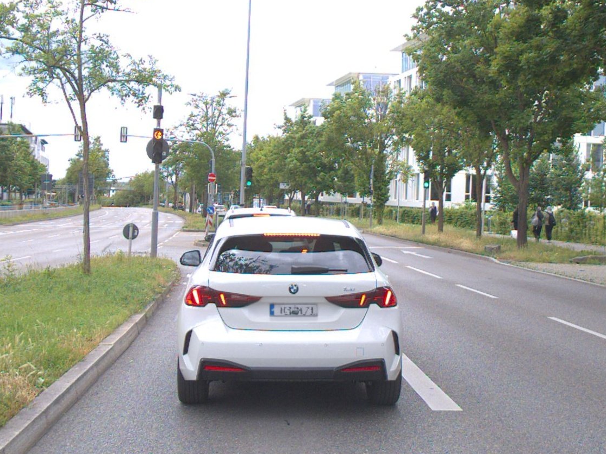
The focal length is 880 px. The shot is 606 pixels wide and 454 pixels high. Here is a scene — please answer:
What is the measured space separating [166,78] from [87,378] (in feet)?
29.8

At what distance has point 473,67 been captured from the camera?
33.6 m

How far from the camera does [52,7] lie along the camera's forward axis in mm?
15611

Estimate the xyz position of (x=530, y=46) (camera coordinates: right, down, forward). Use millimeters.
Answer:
(5055, -3811, 19519)

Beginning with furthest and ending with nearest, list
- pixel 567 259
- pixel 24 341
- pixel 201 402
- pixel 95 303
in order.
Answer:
1. pixel 567 259
2. pixel 95 303
3. pixel 24 341
4. pixel 201 402

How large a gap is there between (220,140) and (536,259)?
4129 cm

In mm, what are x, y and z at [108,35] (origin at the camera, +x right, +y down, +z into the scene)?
(-3457, -3245, 15442)

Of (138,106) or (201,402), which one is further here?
(138,106)

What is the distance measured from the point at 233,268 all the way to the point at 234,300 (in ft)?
0.97

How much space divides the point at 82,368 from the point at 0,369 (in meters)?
1.02

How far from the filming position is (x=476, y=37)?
30.8m

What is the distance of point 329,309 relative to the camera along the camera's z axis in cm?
652

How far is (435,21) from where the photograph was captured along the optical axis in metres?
31.8

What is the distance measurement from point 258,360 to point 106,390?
176 centimetres

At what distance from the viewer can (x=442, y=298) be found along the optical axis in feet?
52.1

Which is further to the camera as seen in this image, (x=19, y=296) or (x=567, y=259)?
(x=567, y=259)

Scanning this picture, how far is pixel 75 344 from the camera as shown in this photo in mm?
8714

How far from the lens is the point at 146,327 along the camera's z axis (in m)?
11.5

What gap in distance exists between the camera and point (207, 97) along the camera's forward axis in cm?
7873

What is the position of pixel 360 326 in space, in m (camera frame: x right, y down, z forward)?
(0.43, 0.70, 6.53)

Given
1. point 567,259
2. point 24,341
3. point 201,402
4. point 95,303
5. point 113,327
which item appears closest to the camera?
point 201,402

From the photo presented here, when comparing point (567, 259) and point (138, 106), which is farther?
point (567, 259)

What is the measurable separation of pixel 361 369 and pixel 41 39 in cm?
1023
